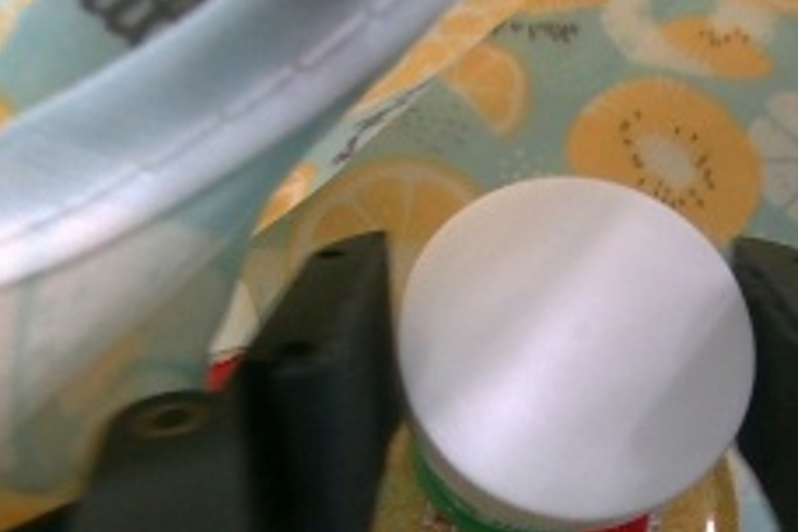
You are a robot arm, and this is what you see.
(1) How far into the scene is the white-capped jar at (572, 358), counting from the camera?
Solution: 0.077 meters.
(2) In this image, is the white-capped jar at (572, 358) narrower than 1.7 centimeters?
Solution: Nope.
